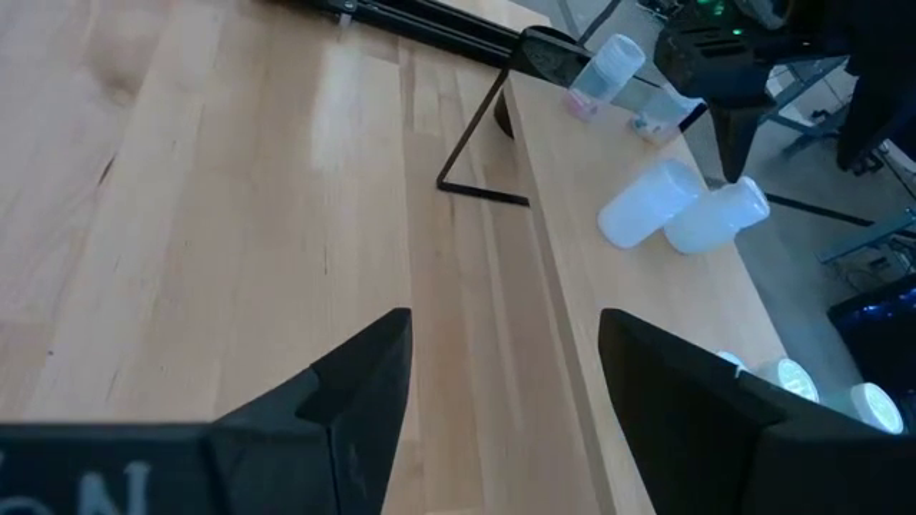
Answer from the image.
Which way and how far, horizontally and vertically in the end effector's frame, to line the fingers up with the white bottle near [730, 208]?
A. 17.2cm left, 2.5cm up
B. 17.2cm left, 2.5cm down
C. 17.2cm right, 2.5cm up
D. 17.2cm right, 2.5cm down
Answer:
D
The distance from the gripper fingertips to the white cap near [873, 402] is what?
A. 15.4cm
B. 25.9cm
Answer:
B
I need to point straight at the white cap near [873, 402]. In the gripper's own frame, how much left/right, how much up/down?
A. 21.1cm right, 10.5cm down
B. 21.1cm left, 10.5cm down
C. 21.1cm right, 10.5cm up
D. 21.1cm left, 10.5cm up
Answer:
A
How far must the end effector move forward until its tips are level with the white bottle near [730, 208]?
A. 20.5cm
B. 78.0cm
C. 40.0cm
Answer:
A
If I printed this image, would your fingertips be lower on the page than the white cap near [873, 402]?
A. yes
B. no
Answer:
B
